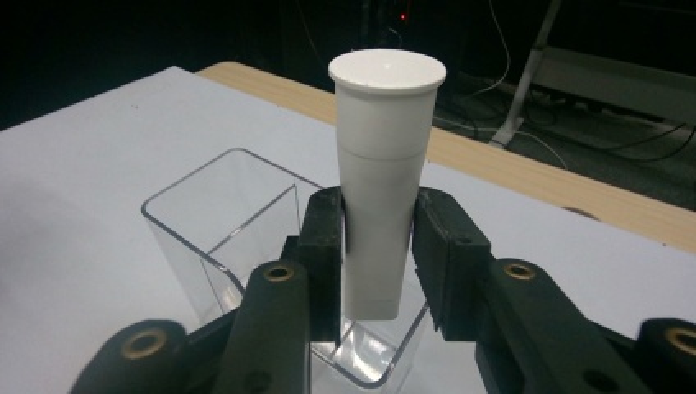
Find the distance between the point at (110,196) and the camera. 30.9 cm
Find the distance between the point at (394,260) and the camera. 10.1 cm
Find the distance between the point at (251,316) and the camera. 5.5 cm
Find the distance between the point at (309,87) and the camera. 51.5 cm
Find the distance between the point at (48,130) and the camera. 38.2 cm
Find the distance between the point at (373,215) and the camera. 8.7 cm
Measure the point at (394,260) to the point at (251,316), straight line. 5.3 cm
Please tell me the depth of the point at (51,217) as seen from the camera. 28.8 cm
